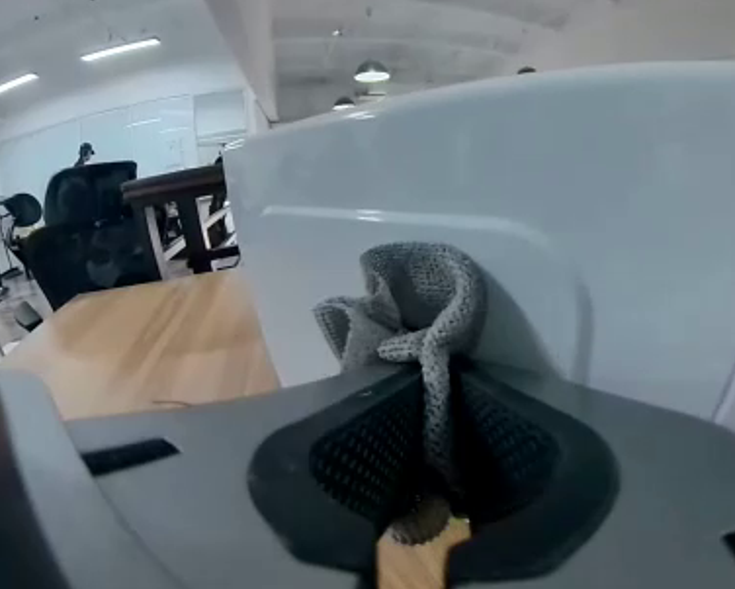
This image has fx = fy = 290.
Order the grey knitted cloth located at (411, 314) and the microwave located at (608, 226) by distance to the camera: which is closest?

The microwave

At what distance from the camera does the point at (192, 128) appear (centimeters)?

Approximately 431.8 centimetres

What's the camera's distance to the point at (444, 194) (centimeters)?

Approximately 8.6 centimetres

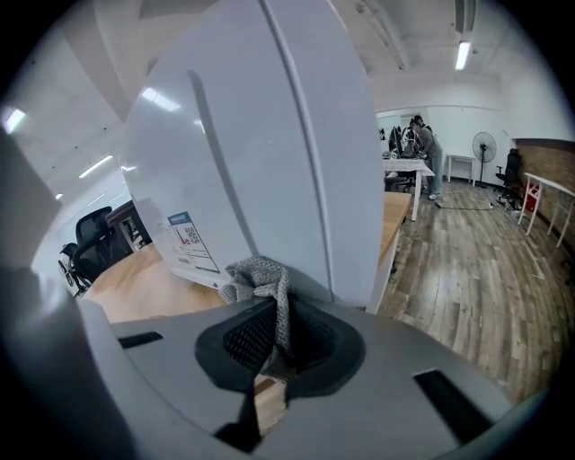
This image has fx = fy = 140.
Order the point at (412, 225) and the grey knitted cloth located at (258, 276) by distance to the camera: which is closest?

The grey knitted cloth located at (258, 276)

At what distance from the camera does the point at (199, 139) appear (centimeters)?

Approximately 6.1 centimetres

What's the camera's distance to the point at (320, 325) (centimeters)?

Approximately 6.8 centimetres

